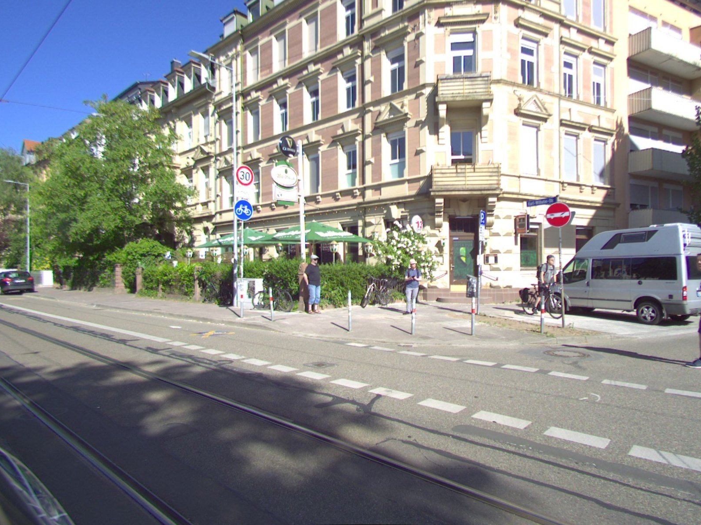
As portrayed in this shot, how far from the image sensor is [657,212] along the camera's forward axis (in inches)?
788

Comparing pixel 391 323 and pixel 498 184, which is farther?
pixel 498 184

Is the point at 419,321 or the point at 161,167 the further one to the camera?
the point at 161,167

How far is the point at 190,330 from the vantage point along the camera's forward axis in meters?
11.3

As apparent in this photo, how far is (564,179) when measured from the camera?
18.9 metres

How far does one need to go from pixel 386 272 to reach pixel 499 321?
4.94m

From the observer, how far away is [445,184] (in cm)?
1654

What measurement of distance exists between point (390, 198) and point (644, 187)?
1346 cm

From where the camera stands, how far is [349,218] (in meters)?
20.9

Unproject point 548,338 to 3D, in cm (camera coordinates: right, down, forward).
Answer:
(436, 163, 942)

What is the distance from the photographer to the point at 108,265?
87.8 ft

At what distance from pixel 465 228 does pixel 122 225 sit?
19.6 m

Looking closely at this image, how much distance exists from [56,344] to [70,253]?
2203cm

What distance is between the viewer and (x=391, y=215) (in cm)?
1884

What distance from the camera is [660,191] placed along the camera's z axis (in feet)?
72.1

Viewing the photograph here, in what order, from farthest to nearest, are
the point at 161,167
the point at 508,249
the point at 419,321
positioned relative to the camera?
the point at 161,167 > the point at 508,249 > the point at 419,321

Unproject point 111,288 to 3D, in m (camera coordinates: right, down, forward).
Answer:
(-13.88, 1.46, 26.08)

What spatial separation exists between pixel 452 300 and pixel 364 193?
6.46 meters

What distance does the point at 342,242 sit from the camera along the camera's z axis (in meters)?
18.0

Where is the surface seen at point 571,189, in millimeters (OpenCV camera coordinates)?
(9931, -3184, 19151)

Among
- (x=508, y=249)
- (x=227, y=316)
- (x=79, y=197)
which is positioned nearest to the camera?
(x=227, y=316)

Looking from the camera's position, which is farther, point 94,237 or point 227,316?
point 94,237

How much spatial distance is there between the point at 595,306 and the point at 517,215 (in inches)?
208
